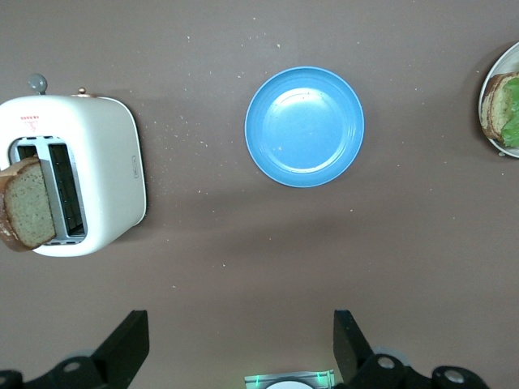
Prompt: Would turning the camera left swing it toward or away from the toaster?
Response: toward

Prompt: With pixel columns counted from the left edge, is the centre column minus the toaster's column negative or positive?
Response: positive

